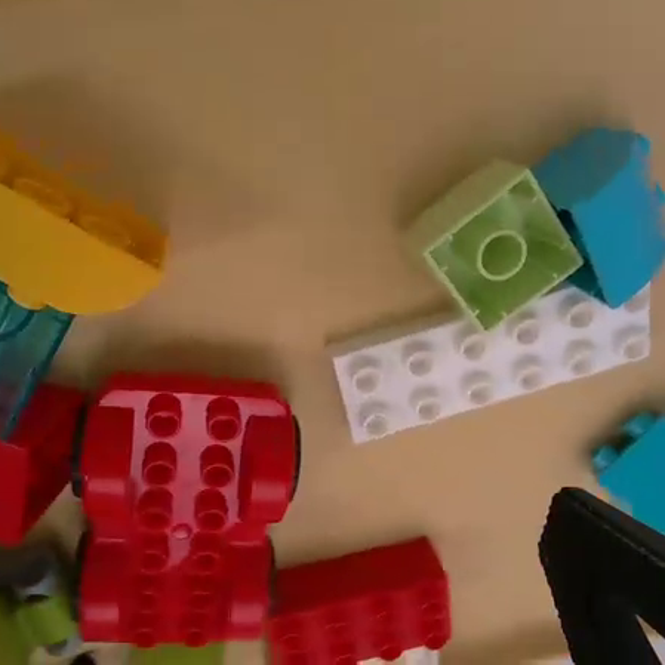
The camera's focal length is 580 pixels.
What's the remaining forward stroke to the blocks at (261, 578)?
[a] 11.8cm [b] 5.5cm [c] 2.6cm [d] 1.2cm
b
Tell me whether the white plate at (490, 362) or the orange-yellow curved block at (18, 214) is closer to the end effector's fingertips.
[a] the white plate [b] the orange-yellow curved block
b
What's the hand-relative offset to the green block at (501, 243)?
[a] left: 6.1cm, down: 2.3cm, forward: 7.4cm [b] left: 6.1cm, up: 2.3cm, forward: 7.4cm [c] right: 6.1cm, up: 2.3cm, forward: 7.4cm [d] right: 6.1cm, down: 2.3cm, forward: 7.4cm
c
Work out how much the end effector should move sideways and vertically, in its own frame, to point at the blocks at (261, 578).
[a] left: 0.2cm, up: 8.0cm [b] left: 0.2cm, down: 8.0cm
b
